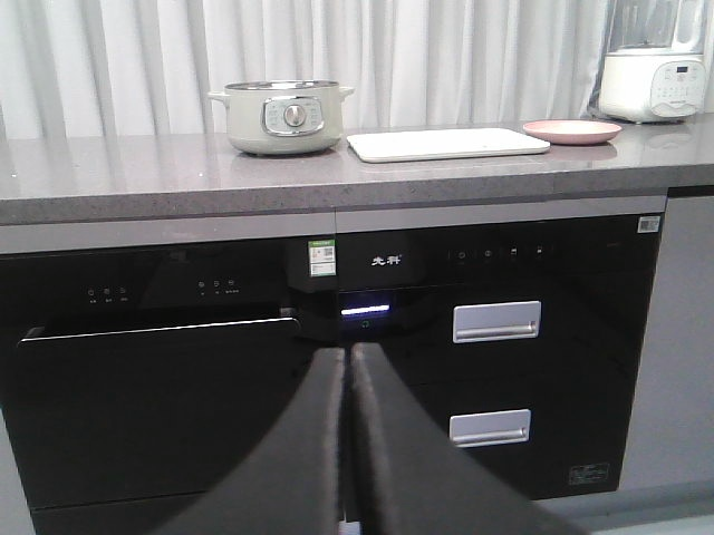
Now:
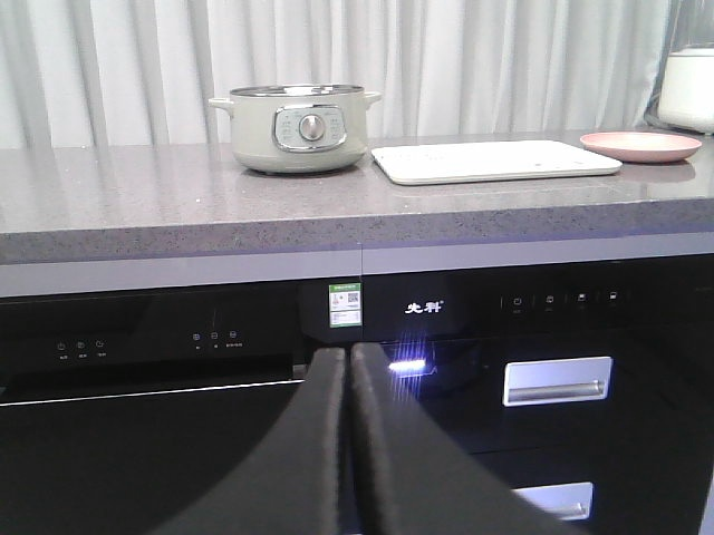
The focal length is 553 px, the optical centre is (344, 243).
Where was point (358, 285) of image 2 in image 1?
[333, 242]
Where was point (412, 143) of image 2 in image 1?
[382, 131]
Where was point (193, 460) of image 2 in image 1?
[199, 389]
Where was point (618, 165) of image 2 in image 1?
[547, 145]
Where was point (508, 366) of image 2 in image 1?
[455, 309]
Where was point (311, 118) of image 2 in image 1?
[294, 108]
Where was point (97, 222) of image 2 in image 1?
[121, 190]
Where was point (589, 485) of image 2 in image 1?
[527, 412]
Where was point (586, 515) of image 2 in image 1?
[526, 438]
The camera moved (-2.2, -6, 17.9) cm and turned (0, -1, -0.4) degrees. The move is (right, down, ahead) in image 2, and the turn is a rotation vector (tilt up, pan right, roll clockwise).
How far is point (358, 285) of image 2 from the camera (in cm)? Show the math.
Same point in image 1: (333, 242)
Lens distortion: small
Without the rotation = (333, 242) rotated by (0, 1, 0.4) degrees = (343, 242)
Disparity in y = 242 - 285 = -43 px
Pixels from centre = 242 - 243 = -1 px
Depth = (focal length * move down - pixels from centre * move ahead) / disparity = (553 * (-6) - (-1) * 17.9) / (-43) = (-3318 - (-17.9)) / (-43) = -3300.1 / (-43) = 76.7 cm
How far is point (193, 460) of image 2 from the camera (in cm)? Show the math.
Same point in image 1: (199, 389)
Lens distortion: small
Without the rotation = (199, 389) rotated by (0, 1, 0.4) degrees = (208, 387)
Disparity in y = 387 - 460 = -73 px
Pixels from centre = 387 - 243 = 144 px
Depth = (focal length * move down - pixels from centre * move ahead) / disparity = (553 * (-6) - 144 * 17.9) / (-73) = (-3318 - 2577.6) / (-73) = -5895.6 / (-73) = 80.8 cm
